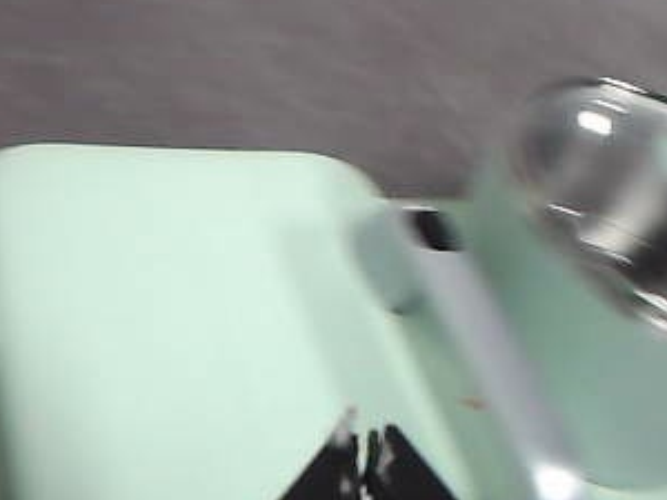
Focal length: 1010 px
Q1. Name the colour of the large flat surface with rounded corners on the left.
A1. Pale mint green

Q2. What's the camera depth reading for the point at <650, 296>?
A2. 35.1 cm

Q3. From where this photo was taken, how far away is the spot at pixel <445, 101>?
A3. 68.0 cm

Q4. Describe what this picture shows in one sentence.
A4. A blurry view over a dark gripper's tips shows a pale green, round-cornered flat surface beside a long greyish object and a shiny, rounded clear or metallic item, with a grey-brown surface behind.

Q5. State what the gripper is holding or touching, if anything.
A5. Nothing that can be seen

